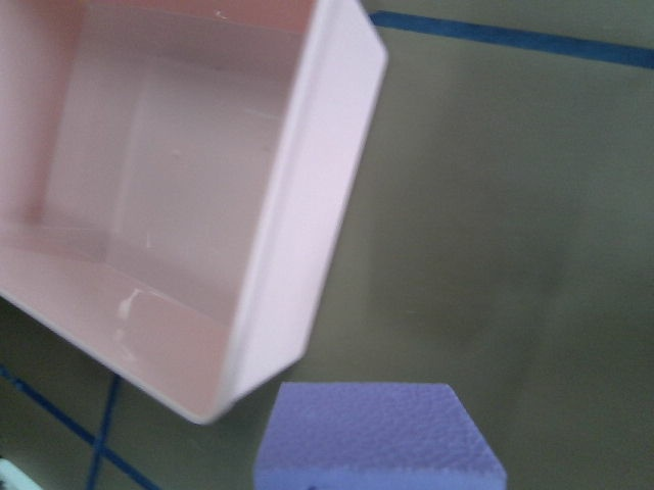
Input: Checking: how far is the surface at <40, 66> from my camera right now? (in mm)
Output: The surface at <40, 66> sits about 407 millimeters away.
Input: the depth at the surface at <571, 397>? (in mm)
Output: 264 millimeters.
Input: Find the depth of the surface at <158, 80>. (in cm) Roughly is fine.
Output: About 39 centimeters.
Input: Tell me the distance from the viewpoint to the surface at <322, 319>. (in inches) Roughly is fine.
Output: That's 13 inches.
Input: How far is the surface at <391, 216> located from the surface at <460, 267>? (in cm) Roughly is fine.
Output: That's roughly 5 centimeters.
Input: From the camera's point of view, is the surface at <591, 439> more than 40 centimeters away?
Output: No
